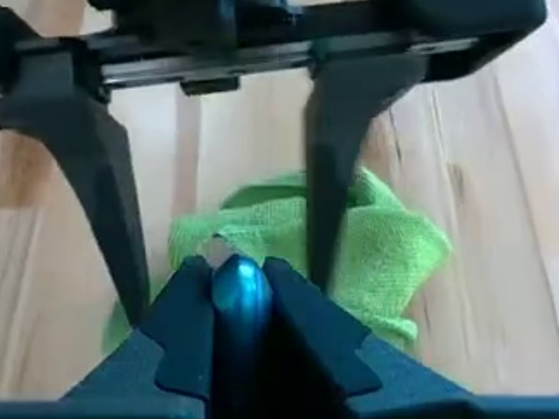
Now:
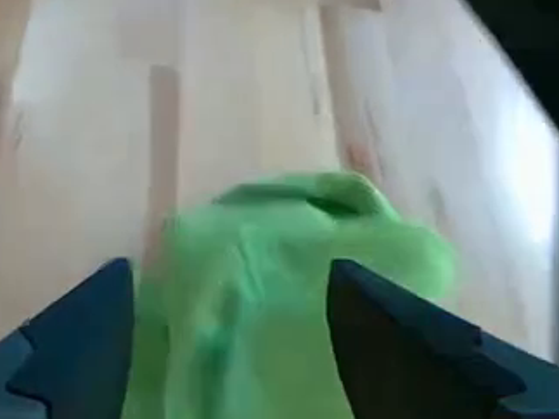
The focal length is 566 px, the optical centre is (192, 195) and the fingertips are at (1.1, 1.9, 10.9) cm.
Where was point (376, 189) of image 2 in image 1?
[376, 178]
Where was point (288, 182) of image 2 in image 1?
[285, 182]
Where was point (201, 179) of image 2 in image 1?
[216, 185]
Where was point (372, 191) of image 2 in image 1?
[370, 180]
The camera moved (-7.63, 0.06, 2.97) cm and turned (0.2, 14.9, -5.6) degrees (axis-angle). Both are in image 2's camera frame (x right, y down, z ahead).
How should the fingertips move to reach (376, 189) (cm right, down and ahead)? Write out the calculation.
Match in image 1: (376, 178)
Lens distortion: small
Without the rotation = (376, 178) rotated by (-0.2, -14.9, 5.6) degrees = (224, 191)
Disparity in x = 224 − 376 = -152 px
Pixels from centre = 224 − 192 = 32 px
Depth = (focal length × move right − pixels from centre × move ahead) / disparity = (566 × (-7.63) − 32 × 2.97) / (-152) = (-4318.58 − 95.04) / (-152) = -4413.62 / (-152) = 29.0 cm
Right of the camera = (x − centre x) × depth / focal length = (376 − 192) × 29.0 / 566 = 9.4 cm
Down from the camera = (y − centre y) × depth / focal length = (189 − 195) × 29.0 / 566 = -0.3 cm
From the fingertips = (right, down, depth) − fingertips = (9.4, -0.3, 29.0) − (1.1, 1.9, 10.9) = (8.3, -2.2, 18.1) cm
Between the fingers? no
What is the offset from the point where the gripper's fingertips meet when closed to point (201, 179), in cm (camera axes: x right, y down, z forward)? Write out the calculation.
Match in image 1: (216, 185)
Lens distortion: small
Without the rotation = (216, 185) rotated by (-0.2, -14.9, 5.6) degrees = (68, 182)
Disparity in x = 68 − 201 = -133 px
Pixels from centre = 68 − 192 = -124 px
Depth = (focal length × move right − pixels from centre × move ahead) / disparity = (566 × (-7.63) − (-124) × 2.97) / (-133) = (-4318.58 − (-368.28)) / (-133) = -3950.3 / (-133) = 29.7 cm
Right of the camera = (x − centre x) × depth / focal length = (201 − 192) × 29.7 / 566 = 0.5 cm
Down from the camera = (y − centre y) × depth / focal length = (179 − 195) × 29.7 / 566 = -0.8 cm
From the fingertips = (right, down, depth) − fingertips = (0.5, -0.8, 29.7) − (1.1, 1.9, 10.9) = (-0.6, -2.7, 18.8) cm
Between the fingers? no
